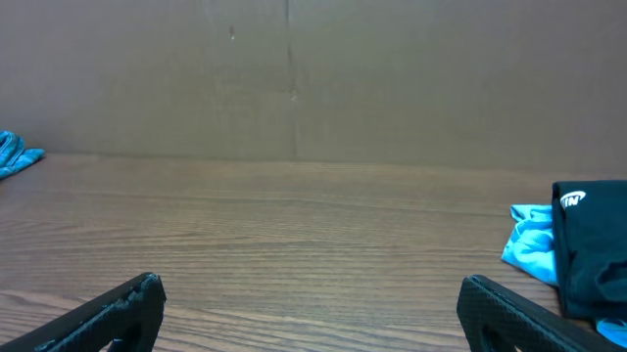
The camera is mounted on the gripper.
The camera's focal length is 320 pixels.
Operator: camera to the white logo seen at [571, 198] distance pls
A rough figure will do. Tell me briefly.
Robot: About 35 centimetres from the camera.
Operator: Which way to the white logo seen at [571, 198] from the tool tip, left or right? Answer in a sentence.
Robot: The answer is right.
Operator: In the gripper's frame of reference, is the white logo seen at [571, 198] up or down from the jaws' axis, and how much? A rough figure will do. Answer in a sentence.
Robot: Move 10 centimetres down.
